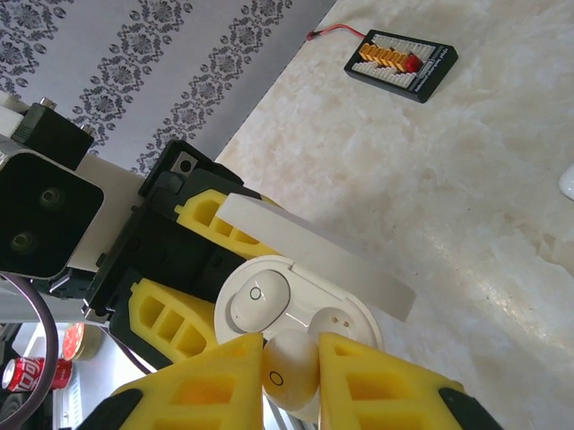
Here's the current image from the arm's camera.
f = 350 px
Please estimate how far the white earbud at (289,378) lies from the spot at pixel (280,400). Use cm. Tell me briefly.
approx 0.7 cm
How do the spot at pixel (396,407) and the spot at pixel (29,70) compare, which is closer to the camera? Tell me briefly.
The spot at pixel (396,407), by the look of it.
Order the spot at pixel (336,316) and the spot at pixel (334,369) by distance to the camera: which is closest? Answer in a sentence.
That's the spot at pixel (334,369).
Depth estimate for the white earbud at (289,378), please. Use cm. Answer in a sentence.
I'd estimate 8.3 cm.
